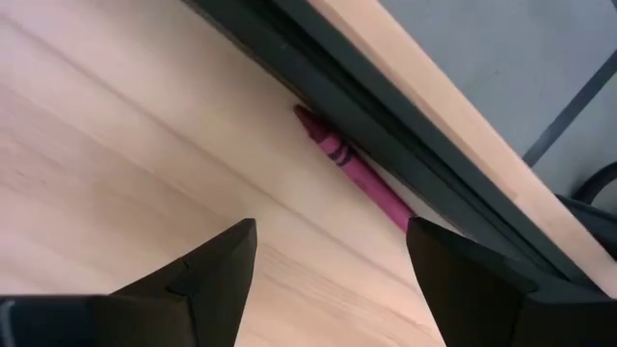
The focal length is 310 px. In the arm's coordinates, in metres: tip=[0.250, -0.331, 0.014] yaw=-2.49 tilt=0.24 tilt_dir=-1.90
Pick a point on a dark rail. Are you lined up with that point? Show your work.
Dark rail: at (318, 71)
Where the gripper would land: (325, 213)
Gap right in the image ≈ -0.008 m
Gap up in the image ≈ 0.052 m
Image right, in the arm's axes = (cos(yaw), sin(yaw)) = (cos(-2.49), sin(-2.49)) = (-0.795, -0.606)
Image up, in the arm's axes = (-sin(yaw), cos(yaw)) = (0.606, -0.795)
Move = gap right * image right + gap up * image up = -0.008 * (-0.795, -0.606) + 0.052 * (0.606, -0.795) = (0.038, -0.036) m
Goal = tip + move = (0.250, -0.331) + (0.038, -0.036) = (0.288, -0.367) m
Length of the move = sqrt(0.038^2 + (-0.036)^2) = 0.052 m
Lined up (within 0.02 m)? 0.052 >= 0.02, so no
